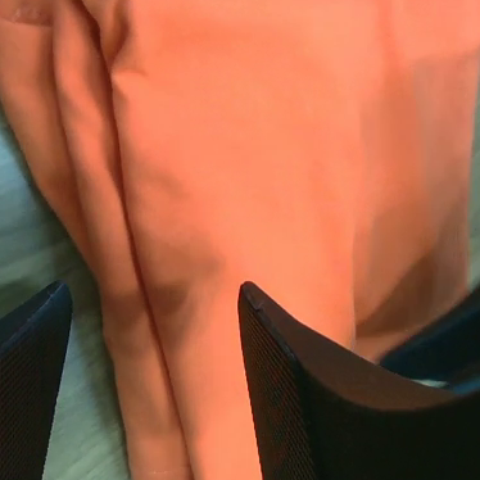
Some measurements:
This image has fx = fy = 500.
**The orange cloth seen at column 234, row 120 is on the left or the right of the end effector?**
right

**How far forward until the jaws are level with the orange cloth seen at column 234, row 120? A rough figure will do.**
~5 cm

